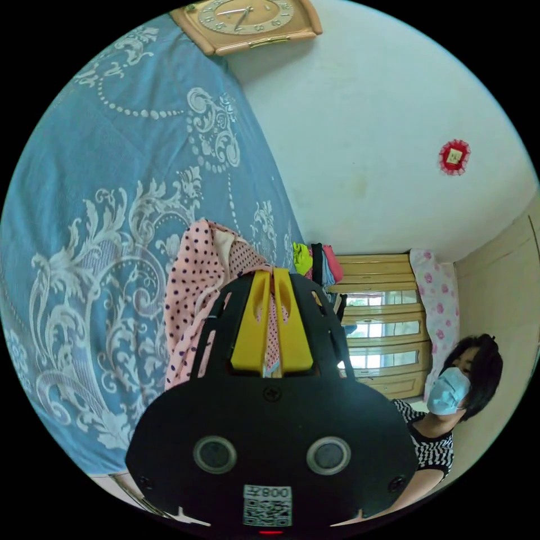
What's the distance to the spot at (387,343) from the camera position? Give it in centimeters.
139cm
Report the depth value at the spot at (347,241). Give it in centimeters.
151cm
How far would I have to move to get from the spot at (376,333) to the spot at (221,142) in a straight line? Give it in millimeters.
2005mm
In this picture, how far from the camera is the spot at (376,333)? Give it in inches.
58in
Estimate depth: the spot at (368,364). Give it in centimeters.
141cm
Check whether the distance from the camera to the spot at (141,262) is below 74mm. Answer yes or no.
no
